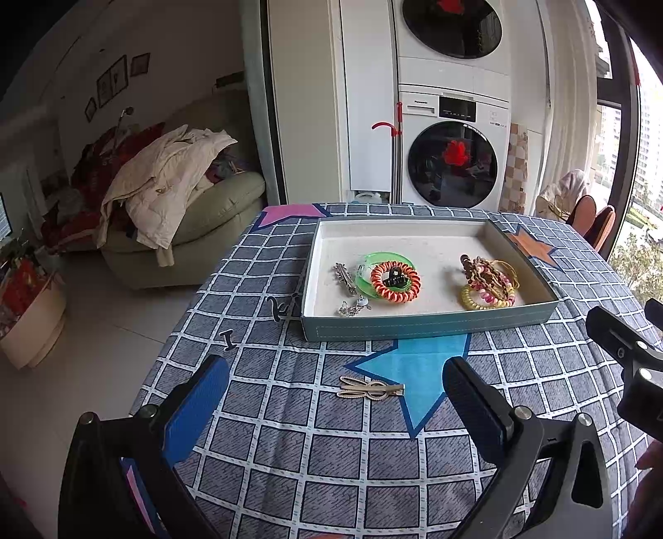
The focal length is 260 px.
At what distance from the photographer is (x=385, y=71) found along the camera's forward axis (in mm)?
910

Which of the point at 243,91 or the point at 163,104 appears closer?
the point at 243,91

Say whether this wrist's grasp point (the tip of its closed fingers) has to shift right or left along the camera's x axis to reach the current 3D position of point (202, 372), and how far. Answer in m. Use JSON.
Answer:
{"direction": "left", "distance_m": 0.051}

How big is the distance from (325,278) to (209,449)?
23.5 cm

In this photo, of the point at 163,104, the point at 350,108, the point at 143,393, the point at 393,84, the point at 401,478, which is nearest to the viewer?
the point at 401,478

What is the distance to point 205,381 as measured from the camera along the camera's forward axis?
83 mm

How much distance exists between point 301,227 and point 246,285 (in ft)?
0.56

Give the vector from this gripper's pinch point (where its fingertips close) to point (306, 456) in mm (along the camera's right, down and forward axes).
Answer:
(-20, 93, 27)

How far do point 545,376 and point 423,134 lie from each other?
1226 mm

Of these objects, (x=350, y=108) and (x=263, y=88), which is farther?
(x=350, y=108)

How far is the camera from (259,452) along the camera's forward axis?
0.525ft

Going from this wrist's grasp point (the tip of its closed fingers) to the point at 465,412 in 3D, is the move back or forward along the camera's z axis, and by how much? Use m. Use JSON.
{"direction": "back", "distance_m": 0.051}

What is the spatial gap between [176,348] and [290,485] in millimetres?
195

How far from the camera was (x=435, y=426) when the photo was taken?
0.17 meters

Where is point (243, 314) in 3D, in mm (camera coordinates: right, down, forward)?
(-106, 36, 287)

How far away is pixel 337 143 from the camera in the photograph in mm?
940

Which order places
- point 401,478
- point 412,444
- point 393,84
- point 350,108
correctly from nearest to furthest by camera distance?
1. point 401,478
2. point 412,444
3. point 393,84
4. point 350,108

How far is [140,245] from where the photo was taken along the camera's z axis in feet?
2.87

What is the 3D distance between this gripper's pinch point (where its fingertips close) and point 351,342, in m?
0.12

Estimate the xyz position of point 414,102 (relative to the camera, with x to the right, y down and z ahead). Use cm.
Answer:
(38.7, -87.4, 96.5)

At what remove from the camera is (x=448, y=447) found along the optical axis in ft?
0.49

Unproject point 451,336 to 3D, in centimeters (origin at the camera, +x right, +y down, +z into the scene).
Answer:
(11.9, 5.4, 23.6)

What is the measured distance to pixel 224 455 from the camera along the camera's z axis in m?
0.16

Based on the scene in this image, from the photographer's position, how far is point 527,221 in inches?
17.18

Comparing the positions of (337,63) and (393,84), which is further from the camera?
(393,84)

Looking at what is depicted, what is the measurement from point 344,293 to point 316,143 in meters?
0.89

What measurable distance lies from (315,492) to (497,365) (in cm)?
19.5
